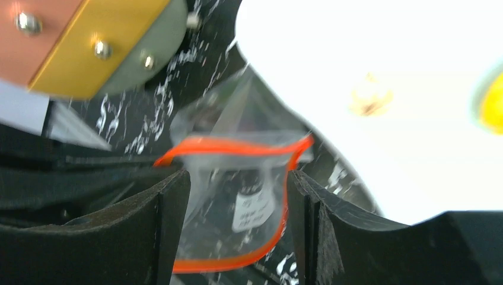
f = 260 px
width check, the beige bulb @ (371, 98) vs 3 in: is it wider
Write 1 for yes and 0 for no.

0

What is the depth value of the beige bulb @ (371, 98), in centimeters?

Its depth is about 27.1 cm.

